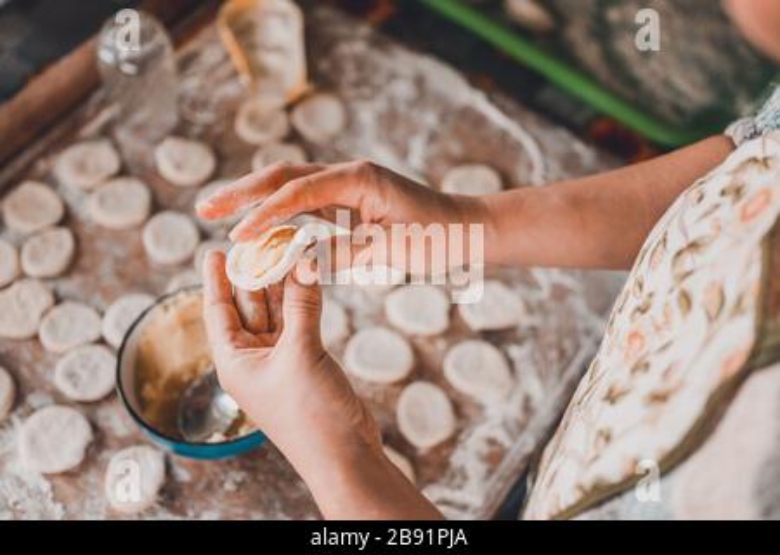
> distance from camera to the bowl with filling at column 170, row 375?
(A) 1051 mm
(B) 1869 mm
(A) 1051 mm
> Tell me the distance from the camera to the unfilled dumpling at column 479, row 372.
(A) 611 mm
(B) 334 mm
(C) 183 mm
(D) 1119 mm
(D) 1119 mm
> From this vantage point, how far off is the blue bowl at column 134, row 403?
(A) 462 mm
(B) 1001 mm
(B) 1001 mm
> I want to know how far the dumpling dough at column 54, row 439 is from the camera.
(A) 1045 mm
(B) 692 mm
(A) 1045 mm
